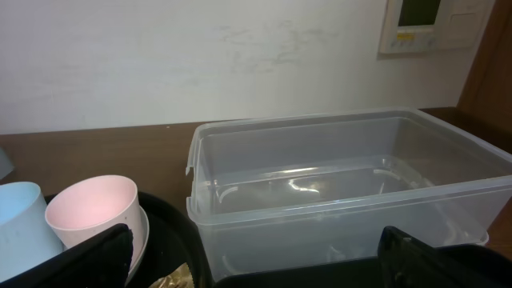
Left of the end effector or right of it, where's the pink cup at 97,204?

left

How far must you still advance to be level with the pink cup at 97,204? No need to be exact.

14 cm

